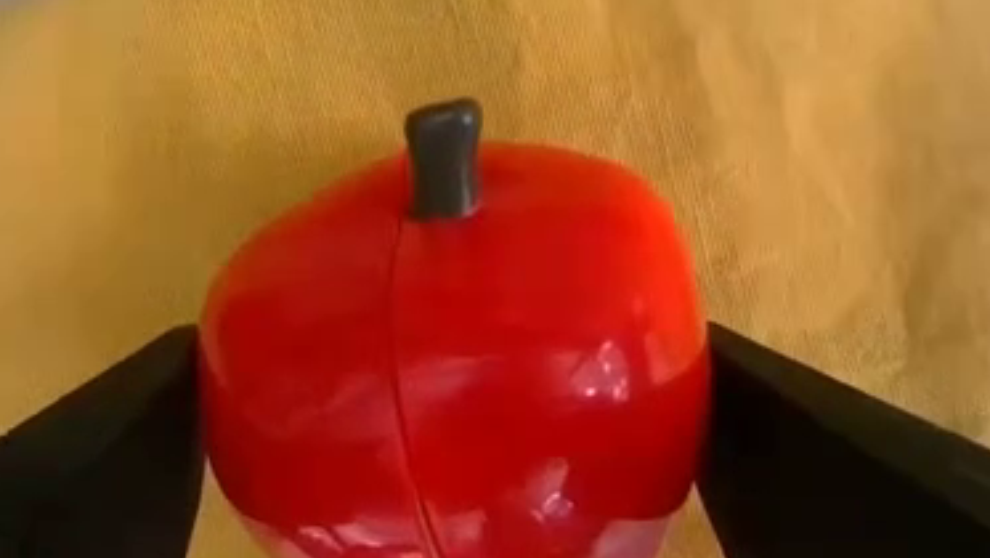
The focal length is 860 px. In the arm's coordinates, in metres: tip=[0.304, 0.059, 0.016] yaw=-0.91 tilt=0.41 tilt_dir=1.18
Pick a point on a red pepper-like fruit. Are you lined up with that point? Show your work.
Red pepper-like fruit: at (457, 360)
Spot straight below the gripper: (456, 360)
Error right in the image ≈ 0.004 m
Error up in the image ≈ 0.006 m
Image right, in the arm's axes = (cos(yaw), sin(yaw)) = (cos(-0.91), sin(-0.91)) = (0.614, -0.790)
Image up, in the arm's axes = (-sin(yaw), cos(yaw)) = (0.790, 0.614)
Move = error right × image right + error up × image up = 0.004 × (0.614, -0.790) + 0.006 × (0.790, 0.614) = (0.007, 0.001) m
New position = tip + move = (0.304, 0.059) + (0.007, 0.001) = (0.311, 0.060) m
Distance to move = √(0.007² + 0.001²) = 0.007 m
Lined up (within 0.02 m)? 0.007 < 0.02, so yes
